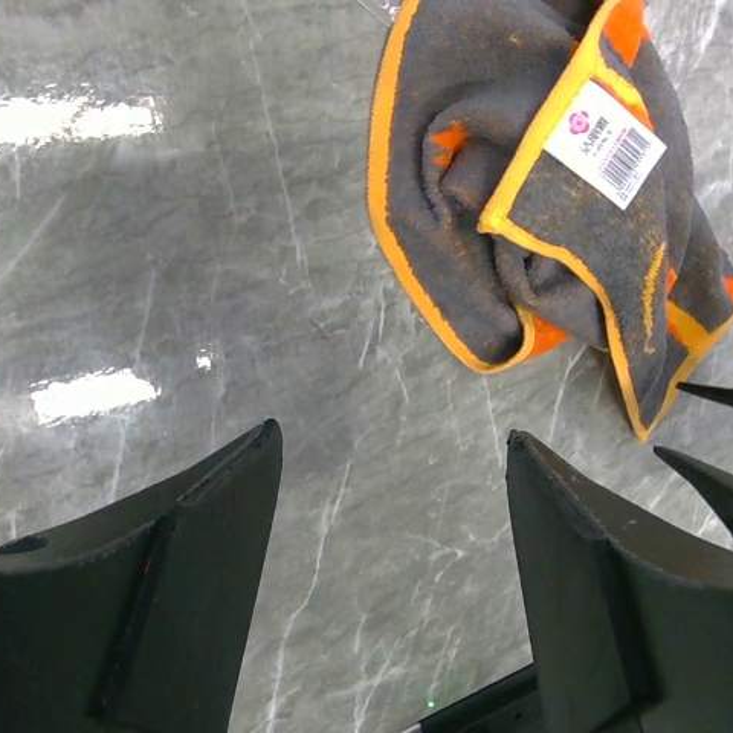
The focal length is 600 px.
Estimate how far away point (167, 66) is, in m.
0.22
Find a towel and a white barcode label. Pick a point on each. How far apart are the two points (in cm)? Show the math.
Towel: pixel (538, 220), depth ≈ 25.2 cm
White barcode label: pixel (599, 141), depth ≈ 23.6 cm
Offset across the image ≈ 3.5 cm
Depth offset = 25.2 - 23.6 = 1.6 cm
Straight-line distance = sqrt(offset across the image^2 + depth offset^2) = sqrt(3.5^2 + 1.6^2) = 3.8 cm
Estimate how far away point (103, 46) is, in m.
0.21
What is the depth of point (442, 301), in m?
0.30
